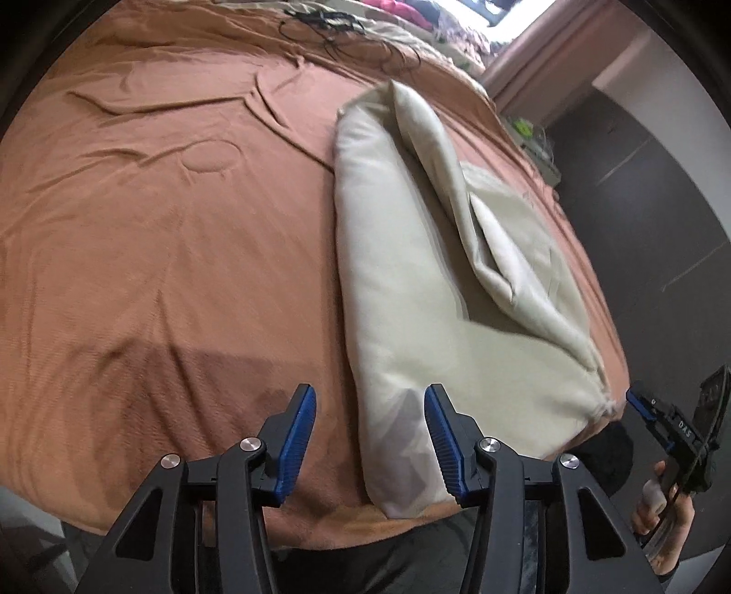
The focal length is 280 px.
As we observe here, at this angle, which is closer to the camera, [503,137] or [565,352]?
[565,352]

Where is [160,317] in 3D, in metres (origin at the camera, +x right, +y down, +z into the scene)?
(-0.119, 0.000, 0.130)

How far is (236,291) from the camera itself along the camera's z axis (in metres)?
0.160

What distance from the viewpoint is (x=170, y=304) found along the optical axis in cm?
13.6

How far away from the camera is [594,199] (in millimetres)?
1190

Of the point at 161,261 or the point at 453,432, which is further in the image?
the point at 161,261

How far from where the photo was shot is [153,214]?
0.150m

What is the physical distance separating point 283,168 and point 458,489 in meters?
0.266

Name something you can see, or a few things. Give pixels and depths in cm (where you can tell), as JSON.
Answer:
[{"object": "dark floor", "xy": [648, 192]}, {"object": "brown bedspread", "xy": [160, 228], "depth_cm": 14.9}]

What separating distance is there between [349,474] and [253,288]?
4.96 inches

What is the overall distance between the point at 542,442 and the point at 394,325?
0.500 ft

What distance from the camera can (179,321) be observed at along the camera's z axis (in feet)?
0.443

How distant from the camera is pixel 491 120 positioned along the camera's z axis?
68.1 cm

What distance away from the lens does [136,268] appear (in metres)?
0.132

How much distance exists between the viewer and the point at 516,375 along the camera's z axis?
0.185 meters

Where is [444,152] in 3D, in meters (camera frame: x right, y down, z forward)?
(0.066, -0.142, 0.205)

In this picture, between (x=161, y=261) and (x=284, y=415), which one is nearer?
(x=284, y=415)

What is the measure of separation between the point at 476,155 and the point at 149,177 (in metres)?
0.590
